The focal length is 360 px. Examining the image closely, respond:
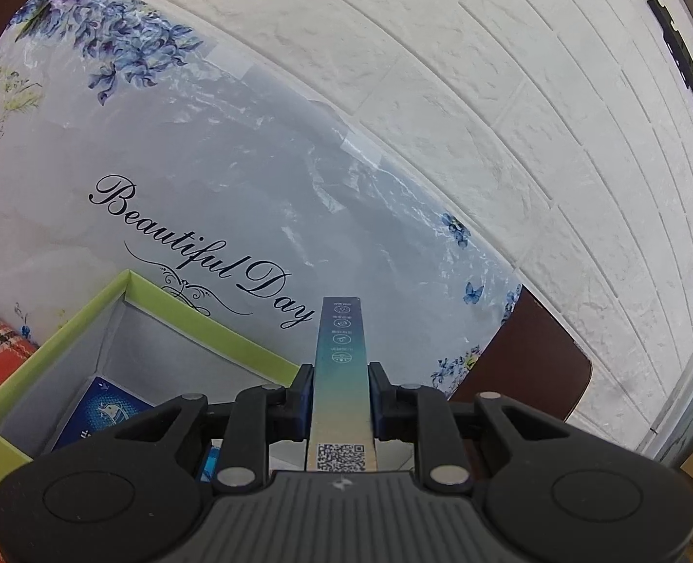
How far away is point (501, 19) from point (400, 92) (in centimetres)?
14.1

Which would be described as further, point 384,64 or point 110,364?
point 384,64

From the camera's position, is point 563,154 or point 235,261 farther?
point 563,154

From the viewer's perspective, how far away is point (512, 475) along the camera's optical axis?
0.185 ft

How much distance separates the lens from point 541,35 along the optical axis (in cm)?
26.0

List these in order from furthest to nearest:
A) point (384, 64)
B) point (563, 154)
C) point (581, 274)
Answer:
1. point (581, 274)
2. point (563, 154)
3. point (384, 64)

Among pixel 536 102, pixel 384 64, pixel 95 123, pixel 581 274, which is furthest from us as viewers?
pixel 581 274

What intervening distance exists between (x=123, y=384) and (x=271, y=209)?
16.9 centimetres

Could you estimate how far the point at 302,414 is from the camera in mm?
99

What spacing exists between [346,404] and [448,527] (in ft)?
0.21

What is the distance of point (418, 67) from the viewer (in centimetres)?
24.6

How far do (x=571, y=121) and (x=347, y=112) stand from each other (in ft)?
0.79

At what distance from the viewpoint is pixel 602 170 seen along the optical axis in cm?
32.1

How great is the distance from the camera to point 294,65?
8.84 inches

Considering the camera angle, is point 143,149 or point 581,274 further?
point 581,274

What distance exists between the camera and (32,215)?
0.586 ft

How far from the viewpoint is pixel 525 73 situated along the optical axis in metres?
0.27

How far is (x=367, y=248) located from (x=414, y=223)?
0.127 feet

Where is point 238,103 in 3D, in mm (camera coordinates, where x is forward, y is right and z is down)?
(201, -68, -112)

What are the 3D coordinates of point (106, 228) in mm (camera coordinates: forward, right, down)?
(199, -158, -35)

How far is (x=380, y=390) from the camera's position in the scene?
111 mm

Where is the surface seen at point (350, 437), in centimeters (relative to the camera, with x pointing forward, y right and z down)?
(9.5, 0.1, 4.4)

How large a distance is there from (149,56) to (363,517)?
25.7 centimetres
